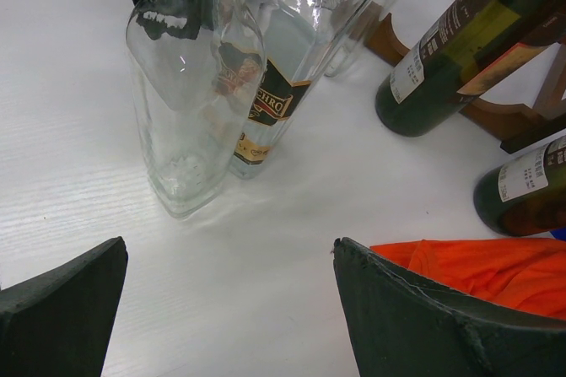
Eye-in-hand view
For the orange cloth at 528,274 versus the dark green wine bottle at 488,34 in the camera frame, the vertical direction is down.
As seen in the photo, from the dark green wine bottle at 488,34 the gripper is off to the left.
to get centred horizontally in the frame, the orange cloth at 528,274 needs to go left.
